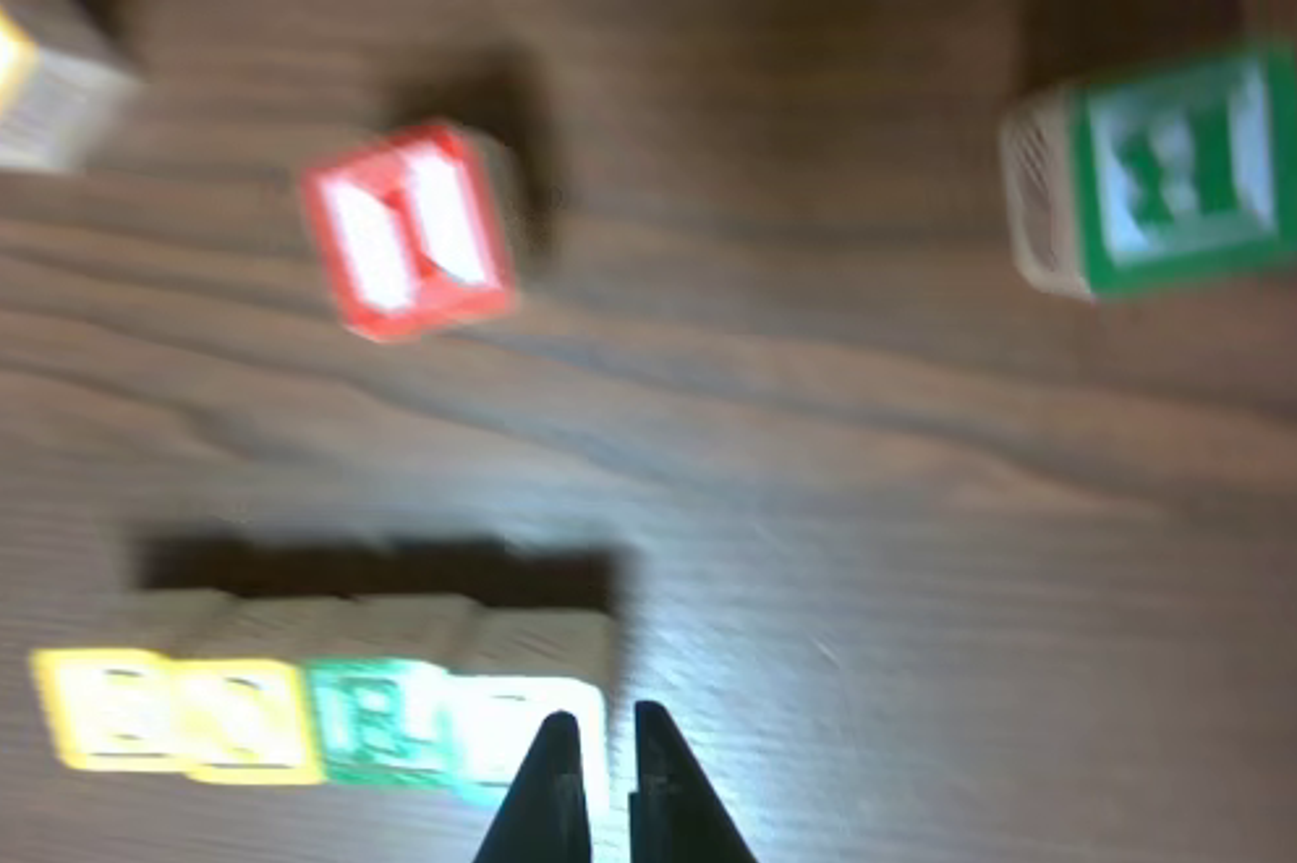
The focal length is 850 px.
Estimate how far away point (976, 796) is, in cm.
19.0
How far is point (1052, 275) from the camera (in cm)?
14.5
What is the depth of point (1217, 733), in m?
0.178
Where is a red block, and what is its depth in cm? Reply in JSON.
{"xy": [398, 205], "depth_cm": 14.3}
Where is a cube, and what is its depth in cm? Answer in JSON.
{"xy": [1154, 158], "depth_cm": 12.4}
